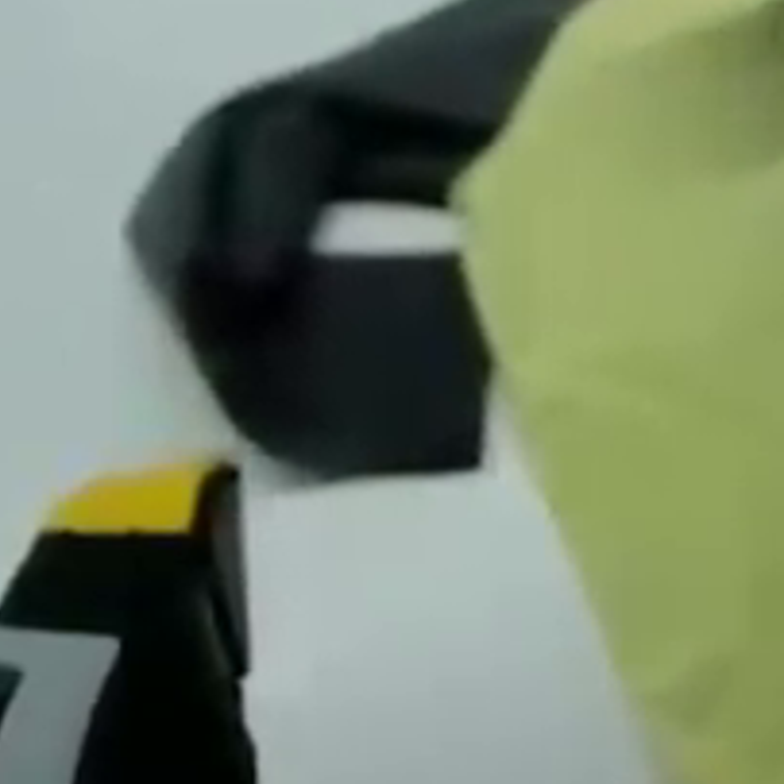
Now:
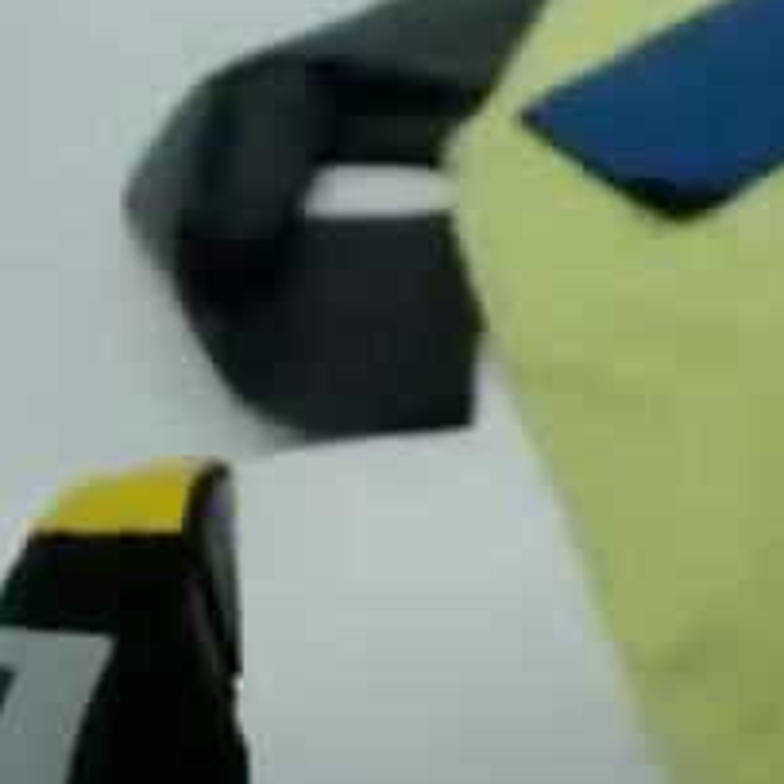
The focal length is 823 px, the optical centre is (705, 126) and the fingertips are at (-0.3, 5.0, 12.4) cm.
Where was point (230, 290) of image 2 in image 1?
[237, 329]
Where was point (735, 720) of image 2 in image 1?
[743, 752]
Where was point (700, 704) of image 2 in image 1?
[708, 736]
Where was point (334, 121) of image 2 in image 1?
[341, 157]
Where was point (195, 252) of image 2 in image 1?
[201, 289]
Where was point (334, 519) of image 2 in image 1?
[346, 555]
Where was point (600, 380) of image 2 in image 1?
[606, 414]
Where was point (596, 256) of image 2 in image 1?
[603, 294]
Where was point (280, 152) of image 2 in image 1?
[287, 188]
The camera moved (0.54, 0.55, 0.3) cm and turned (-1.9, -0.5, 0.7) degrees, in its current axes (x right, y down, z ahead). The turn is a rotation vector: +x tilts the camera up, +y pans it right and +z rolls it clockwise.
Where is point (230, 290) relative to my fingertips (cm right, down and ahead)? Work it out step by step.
Match in image 1: (237, 329)
Lens distortion: too large to triangulate
Estimated depth: about 23.2 cm
Right of the camera: about -15.5 cm
Down from the camera: about 5.3 cm
Offset = (right, down, depth) - fingertips = (-15.5, 5.3, 23.2) - (-0.3, 5.0, 12.4) = (-15.2, 0.3, 10.8) cm
Between the fingers? no
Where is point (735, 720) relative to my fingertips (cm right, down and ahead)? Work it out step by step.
Match in image 1: (743, 752)
Lens distortion: too large to triangulate
Estimated depth: about 16.0 cm
Right of the camera: about 0.7 cm
Down from the camera: about 14.3 cm
Offset = (right, down, depth) - fingertips = (0.7, 14.3, 16.0) - (-0.3, 5.0, 12.4) = (1.0, 9.3, 3.6) cm
Between the fingers? no
